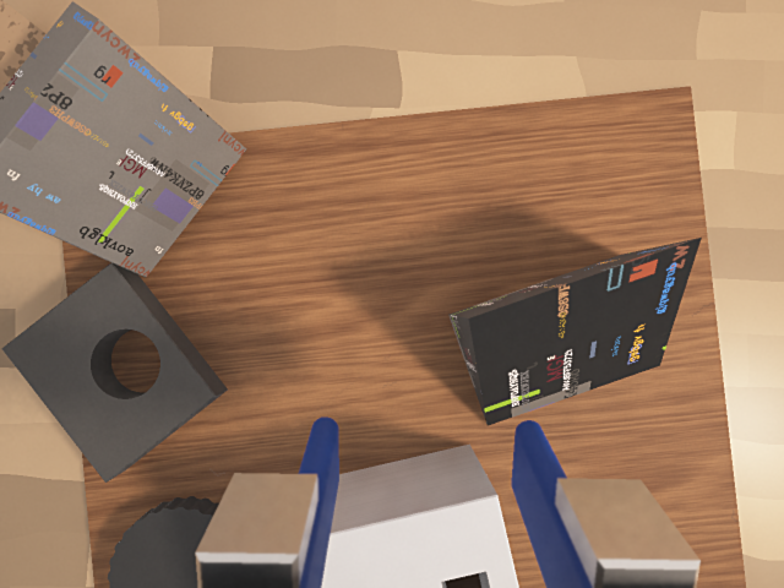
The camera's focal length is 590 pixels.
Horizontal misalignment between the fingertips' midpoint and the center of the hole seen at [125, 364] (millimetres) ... 118
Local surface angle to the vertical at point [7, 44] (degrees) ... 90
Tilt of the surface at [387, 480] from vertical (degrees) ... 0
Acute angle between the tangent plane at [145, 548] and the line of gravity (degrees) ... 90
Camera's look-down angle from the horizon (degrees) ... 89
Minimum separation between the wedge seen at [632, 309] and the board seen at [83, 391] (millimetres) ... 100
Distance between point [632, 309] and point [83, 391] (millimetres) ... 214
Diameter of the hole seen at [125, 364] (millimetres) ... 28
